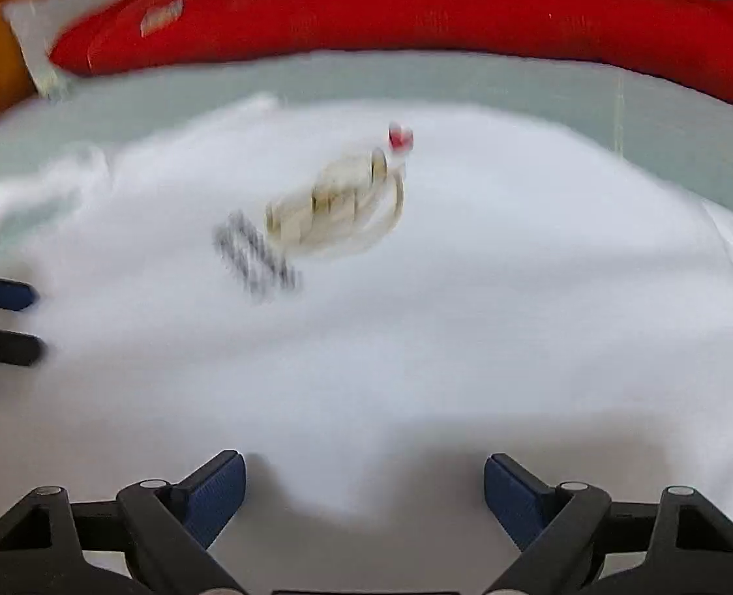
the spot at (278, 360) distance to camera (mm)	188
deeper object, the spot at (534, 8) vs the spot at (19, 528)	spot at (534, 8)
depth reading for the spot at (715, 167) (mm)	308
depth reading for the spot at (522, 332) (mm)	181
